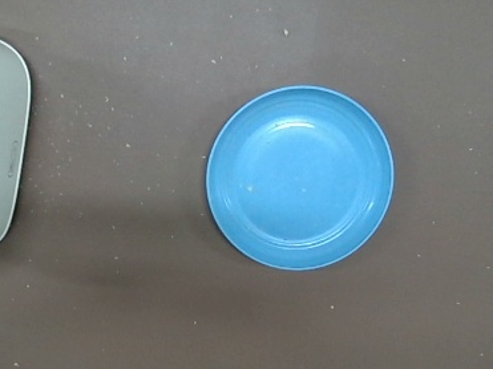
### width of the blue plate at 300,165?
Approximately 19.9 cm.

